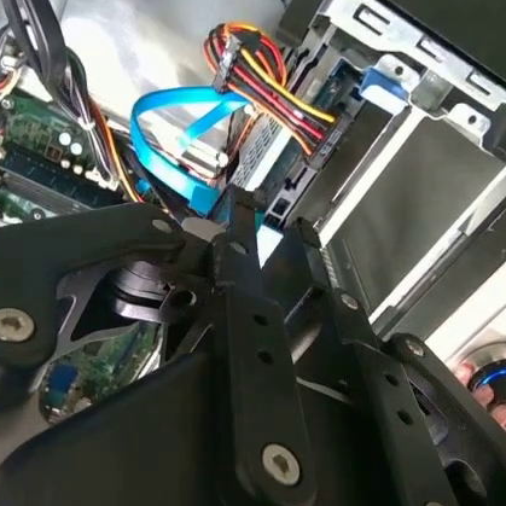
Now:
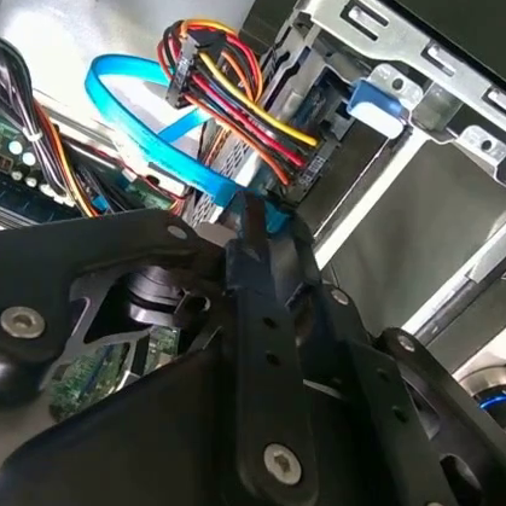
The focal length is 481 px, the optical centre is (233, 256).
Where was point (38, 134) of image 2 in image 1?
[91, 124]
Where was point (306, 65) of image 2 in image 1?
[324, 59]
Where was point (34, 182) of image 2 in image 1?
[80, 170]
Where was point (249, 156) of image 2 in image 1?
[278, 133]
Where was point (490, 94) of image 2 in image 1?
[472, 77]
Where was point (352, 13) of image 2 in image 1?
[361, 15]
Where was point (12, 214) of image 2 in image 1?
[63, 197]
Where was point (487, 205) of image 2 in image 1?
[477, 173]
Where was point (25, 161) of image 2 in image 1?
[73, 150]
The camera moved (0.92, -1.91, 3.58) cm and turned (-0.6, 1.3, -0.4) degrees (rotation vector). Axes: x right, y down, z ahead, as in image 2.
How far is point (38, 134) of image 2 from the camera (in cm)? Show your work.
In image 1: (91, 124)
Lens distortion: small
Corrected for the turn = (91, 124) rotated by (0.6, -1.3, 0.4) degrees = (80, 117)
Disparity in x = 80 - 38 = 42 px
Pixels from centre = 80 - 233 = -153 px
Depth = (focal length * move right - pixels from centre * move ahead) / disparity = (481 * 0.92 - (-153) * 3.58) / 42 = (442.52 - (-547.74)) / 42 = 990.26 / 42 = 23.6 cm
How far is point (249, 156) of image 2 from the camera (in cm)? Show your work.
In image 1: (278, 133)
Lens distortion: small
Corrected for the turn = (278, 133) rotated by (0.6, -1.3, 0.4) degrees = (268, 128)
Disparity in y = 128 - 156 = -28 px
Pixels from centre = 128 - 256 = -128 px
Depth = (focal length * move down - pixels from centre * move ahead) / disparity = (481 * (-1.91) - (-128) * 3.58) / (-28) = (-918.71 - (-458.24)) / (-28) = -460.47 / (-28) = 16.4 cm
